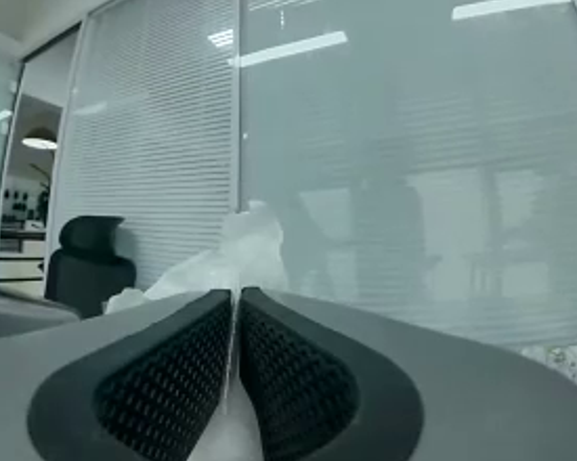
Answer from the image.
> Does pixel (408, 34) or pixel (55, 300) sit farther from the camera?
pixel (55, 300)
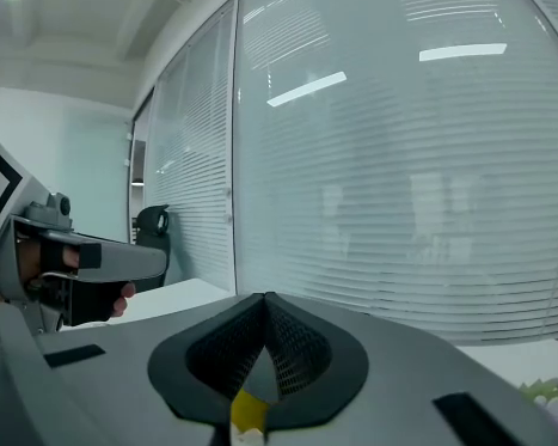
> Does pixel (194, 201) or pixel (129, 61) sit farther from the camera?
pixel (129, 61)
